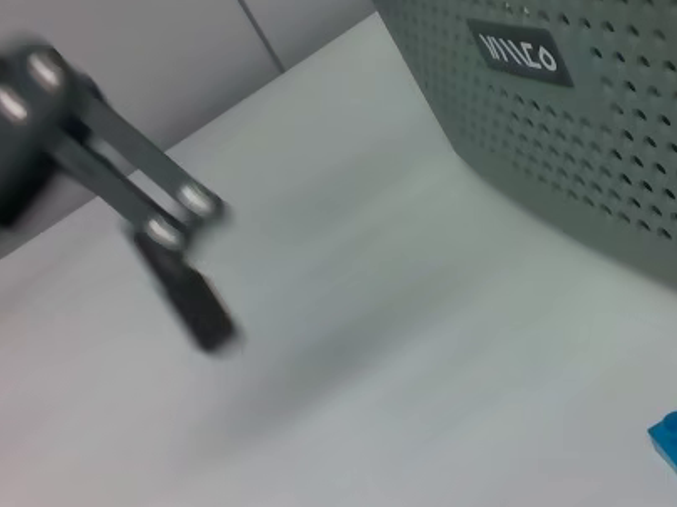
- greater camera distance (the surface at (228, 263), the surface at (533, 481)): the surface at (228, 263)
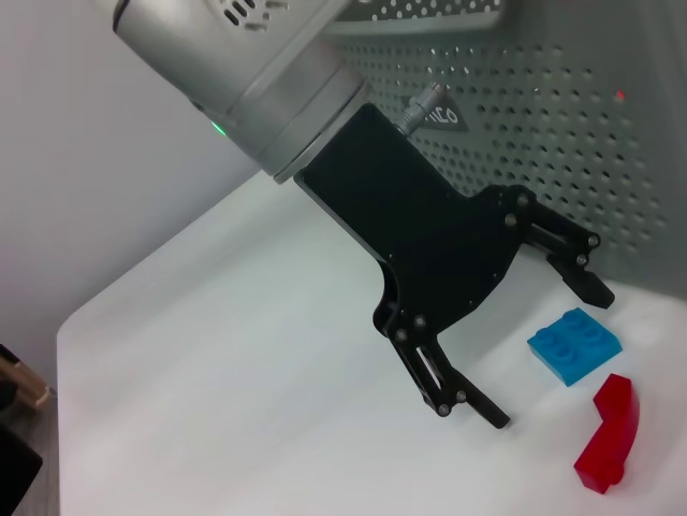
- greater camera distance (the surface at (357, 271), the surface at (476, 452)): the surface at (357, 271)
